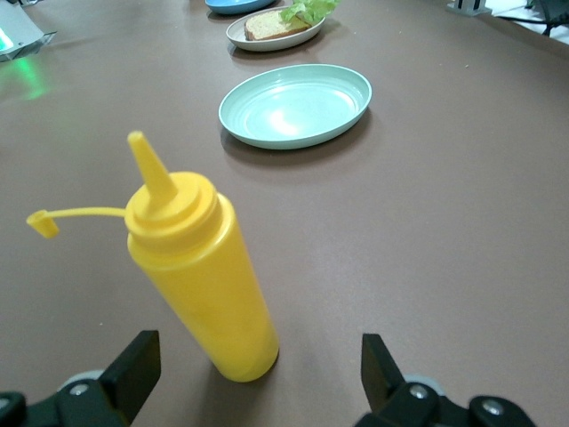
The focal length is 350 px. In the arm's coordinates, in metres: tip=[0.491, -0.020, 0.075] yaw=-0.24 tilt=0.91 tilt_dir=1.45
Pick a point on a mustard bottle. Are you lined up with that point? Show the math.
Mustard bottle: at (184, 240)
Where the gripper would land, going straight down: (289, 394)
Gap right in the picture ≈ -0.018 m
Gap up in the picture ≈ 0.012 m
Picture right, in the arm's axes = (cos(yaw), sin(yaw)) = (cos(-0.24), sin(-0.24)) = (0.971, -0.238)
Picture up, in the arm's axes = (-sin(yaw), cos(yaw)) = (0.238, 0.971)
Move = gap right × picture right + gap up × picture up = -0.018 × (0.971, -0.238) + 0.012 × (0.238, 0.971) = (-0.015, 0.016) m
Goal = tip + move = (0.491, -0.020) + (-0.015, 0.016) = (0.476, -0.004) m
Distance to move = √((-0.015)² + 0.016²) = 0.022 m
Lined up (within 0.02 m)? 0.022 ≥ 0.02, so no
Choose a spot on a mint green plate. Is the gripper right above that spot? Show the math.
Mint green plate: at (293, 107)
Where the gripper would land, going straight down: (289, 394)
Gap right in the picture ≈ 0.016 m
Gap up in the picture ≈ 0.361 m
Picture right, in the arm's axes = (cos(yaw), sin(yaw)) = (cos(-0.24), sin(-0.24)) = (0.971, -0.238)
Picture up, in the arm's axes = (-sin(yaw), cos(yaw)) = (0.238, 0.971)
Move = gap right × picture right + gap up × picture up = 0.016 × (0.971, -0.238) + 0.361 × (0.238, 0.971) = (0.101, 0.347) m
Goal = tip + move = (0.491, -0.020) + (0.101, 0.347) = (0.592, 0.327) m
Distance to move = √(0.101² + 0.347²) = 0.361 m
Lined up (within 0.02 m)? 0.361 ≥ 0.02, so no
